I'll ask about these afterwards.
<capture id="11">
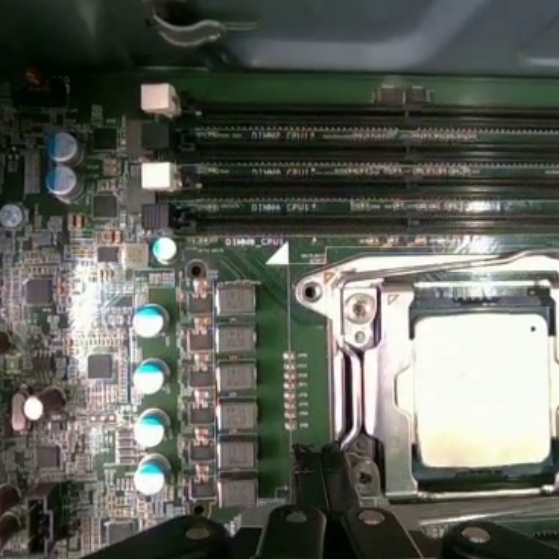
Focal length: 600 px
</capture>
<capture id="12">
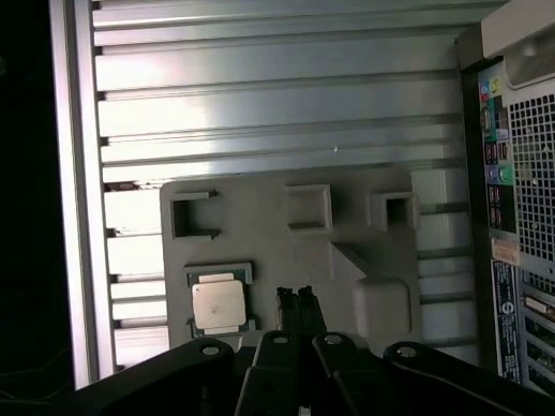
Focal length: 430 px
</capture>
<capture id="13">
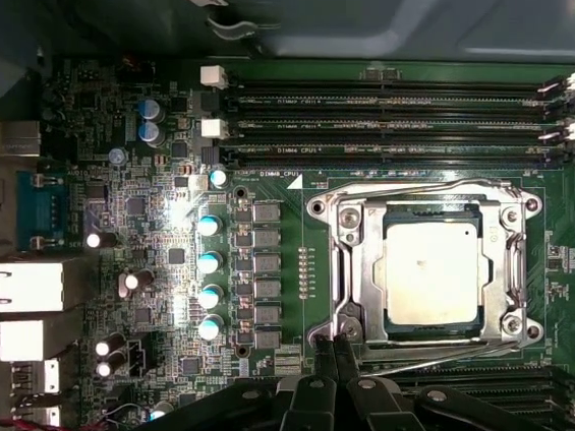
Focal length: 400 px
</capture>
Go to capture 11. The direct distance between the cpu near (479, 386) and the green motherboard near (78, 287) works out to 11.5 centimetres.
